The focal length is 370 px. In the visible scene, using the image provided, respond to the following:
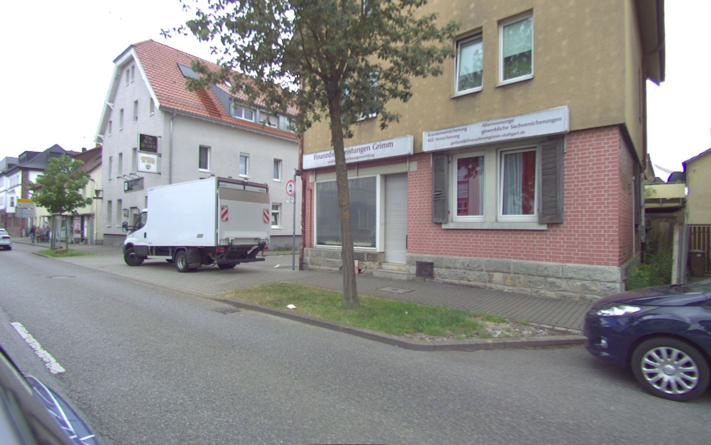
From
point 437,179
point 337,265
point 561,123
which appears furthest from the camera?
point 337,265

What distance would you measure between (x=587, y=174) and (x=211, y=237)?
10.2 m

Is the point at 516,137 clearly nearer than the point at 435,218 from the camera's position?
Yes

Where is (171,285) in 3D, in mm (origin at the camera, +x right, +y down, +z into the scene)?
(-4912, 1721, 10166)

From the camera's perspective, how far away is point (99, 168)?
31.6 m

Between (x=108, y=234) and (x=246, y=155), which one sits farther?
(x=108, y=234)

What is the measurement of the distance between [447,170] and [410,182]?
1.22m

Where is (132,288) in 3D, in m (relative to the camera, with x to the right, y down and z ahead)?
(-5.79, 1.73, 9.85)

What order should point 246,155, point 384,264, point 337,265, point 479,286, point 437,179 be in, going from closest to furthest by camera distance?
point 479,286 → point 437,179 → point 384,264 → point 337,265 → point 246,155

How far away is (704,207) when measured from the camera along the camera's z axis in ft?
59.9

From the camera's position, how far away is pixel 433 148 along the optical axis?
30.6 ft

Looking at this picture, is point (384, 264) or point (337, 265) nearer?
point (384, 264)

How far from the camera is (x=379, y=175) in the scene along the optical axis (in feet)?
35.8

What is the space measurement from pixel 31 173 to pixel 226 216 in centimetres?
5688

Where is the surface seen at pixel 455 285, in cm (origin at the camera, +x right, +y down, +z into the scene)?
(261, 154, 912)

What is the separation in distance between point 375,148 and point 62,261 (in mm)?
16977

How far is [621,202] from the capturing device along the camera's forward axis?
278 inches

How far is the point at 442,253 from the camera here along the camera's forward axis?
31.2 feet

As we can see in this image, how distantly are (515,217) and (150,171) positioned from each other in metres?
19.4

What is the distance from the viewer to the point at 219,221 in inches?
450

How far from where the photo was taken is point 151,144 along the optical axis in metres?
20.7

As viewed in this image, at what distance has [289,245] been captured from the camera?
2799 centimetres

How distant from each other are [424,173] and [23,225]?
6195cm
